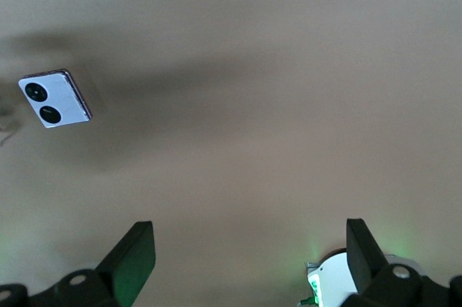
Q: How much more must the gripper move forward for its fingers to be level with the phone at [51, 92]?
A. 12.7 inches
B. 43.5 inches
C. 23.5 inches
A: A. 12.7 inches
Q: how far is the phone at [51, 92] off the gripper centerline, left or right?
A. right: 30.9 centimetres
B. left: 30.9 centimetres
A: B. left: 30.9 centimetres
